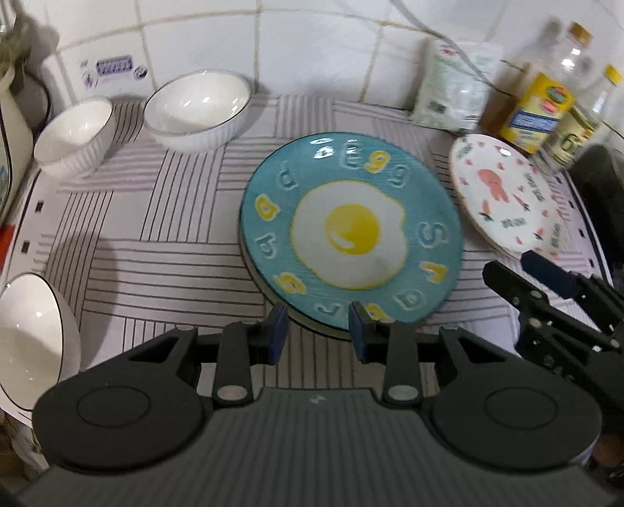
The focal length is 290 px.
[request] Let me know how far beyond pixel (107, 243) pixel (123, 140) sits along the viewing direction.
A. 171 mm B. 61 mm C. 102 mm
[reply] B.
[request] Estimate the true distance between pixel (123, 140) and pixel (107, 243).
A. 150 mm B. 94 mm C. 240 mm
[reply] A.
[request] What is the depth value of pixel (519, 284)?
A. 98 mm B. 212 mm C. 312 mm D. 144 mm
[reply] D.
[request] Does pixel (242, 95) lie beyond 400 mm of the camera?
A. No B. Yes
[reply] A.
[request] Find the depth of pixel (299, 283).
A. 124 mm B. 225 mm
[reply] B.
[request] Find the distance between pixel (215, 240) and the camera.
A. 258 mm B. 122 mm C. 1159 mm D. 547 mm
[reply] A.
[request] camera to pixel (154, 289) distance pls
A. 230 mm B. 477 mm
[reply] A.
